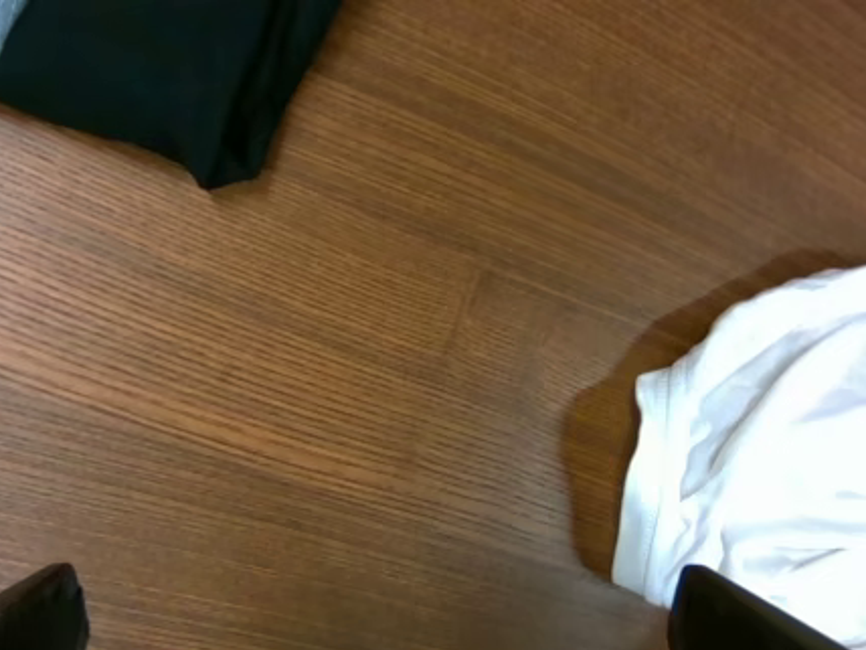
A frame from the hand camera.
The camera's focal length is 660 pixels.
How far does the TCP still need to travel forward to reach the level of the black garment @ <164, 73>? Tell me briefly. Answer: Approximately 13.8 centimeters.
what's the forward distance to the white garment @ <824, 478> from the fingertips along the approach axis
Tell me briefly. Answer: The white garment @ <824, 478> is 15.1 centimeters ahead.
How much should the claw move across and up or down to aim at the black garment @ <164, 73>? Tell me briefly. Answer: Move 6.4 centimeters to the left and 6.5 centimeters up.
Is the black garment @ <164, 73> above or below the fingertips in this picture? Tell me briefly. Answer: In the picture, the black garment @ <164, 73> is above the fingertips.
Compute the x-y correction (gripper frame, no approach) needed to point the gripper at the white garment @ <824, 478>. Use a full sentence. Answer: Move the gripper 18.3 centimeters to the right and 8.8 centimeters down.
